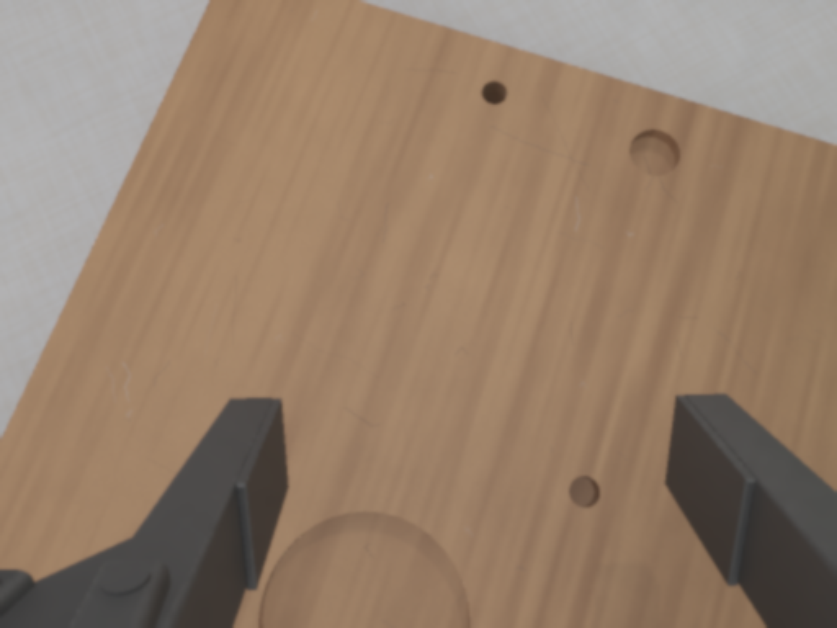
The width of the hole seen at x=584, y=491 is 0.6cm.
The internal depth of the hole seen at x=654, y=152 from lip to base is 0.3cm.
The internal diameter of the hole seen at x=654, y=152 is 1.1cm.
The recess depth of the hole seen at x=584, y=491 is 0.5cm.
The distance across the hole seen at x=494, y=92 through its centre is 0.6cm.
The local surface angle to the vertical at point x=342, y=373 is 90°.
